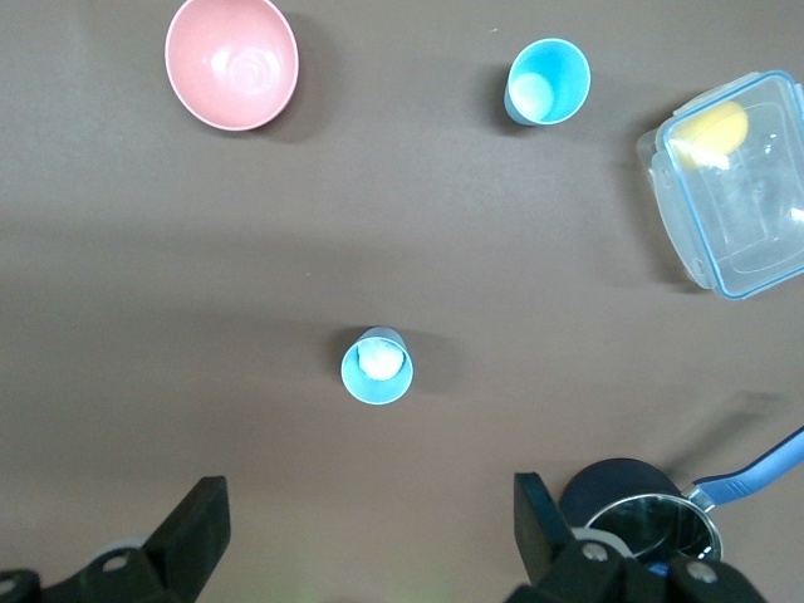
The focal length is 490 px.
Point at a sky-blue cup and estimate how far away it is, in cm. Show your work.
Location: (550, 76)
Opposite edges: (547, 39), (547, 123)
Apparent size = 123 − 39 = 84 px
True size ≈ 8.2 cm
Distance = focal length × true size / apparent size = 490 × 8.2 / 84 = 47.8 cm
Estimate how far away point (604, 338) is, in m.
0.585
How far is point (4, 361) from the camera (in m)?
0.612
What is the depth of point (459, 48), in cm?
51.7
